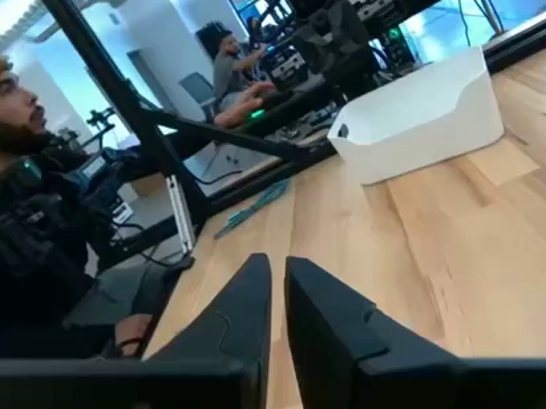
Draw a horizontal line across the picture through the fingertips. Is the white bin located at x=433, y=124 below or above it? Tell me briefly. The white bin located at x=433, y=124 appears above the fingertips in the picture.
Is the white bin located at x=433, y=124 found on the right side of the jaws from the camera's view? Yes.
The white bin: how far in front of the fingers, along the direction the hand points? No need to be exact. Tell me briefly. Close to 15 in.
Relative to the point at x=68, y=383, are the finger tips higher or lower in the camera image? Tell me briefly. The finger tips are higher in the camera image.
